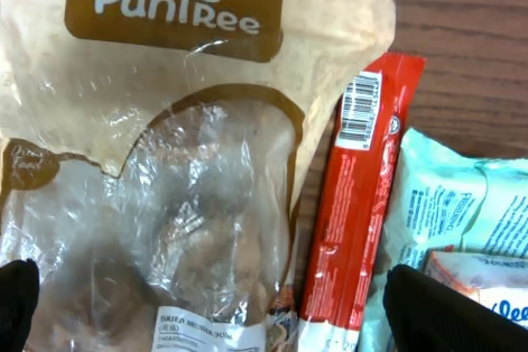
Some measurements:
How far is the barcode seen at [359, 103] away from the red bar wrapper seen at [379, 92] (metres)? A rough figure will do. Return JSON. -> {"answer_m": 0.01}
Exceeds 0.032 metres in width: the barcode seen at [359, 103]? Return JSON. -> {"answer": false}
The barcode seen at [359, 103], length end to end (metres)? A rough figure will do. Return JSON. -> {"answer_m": 0.03}
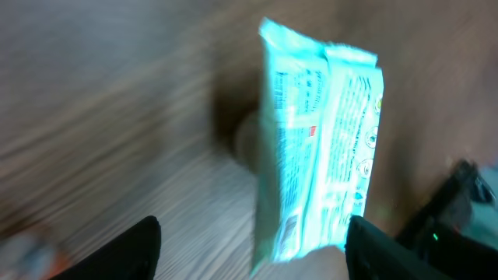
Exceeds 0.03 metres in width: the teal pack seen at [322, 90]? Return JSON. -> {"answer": true}
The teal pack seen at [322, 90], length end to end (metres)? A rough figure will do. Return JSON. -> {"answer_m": 0.11}
